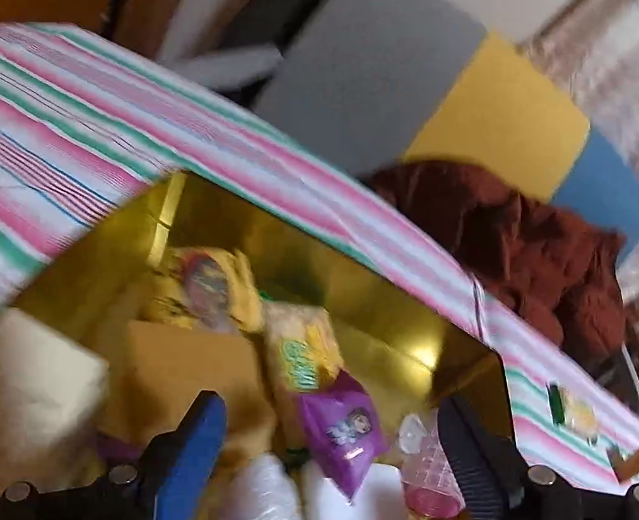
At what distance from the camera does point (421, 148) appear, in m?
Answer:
About 0.898 meters from the camera.
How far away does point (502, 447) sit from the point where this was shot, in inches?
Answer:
About 3.2 inches from the camera.
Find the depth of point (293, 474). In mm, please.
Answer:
I'd say 168 millimeters.
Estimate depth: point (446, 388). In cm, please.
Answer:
Its depth is about 28.9 centimeters.
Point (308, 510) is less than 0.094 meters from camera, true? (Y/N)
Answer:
N
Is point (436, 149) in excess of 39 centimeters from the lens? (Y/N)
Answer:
Y
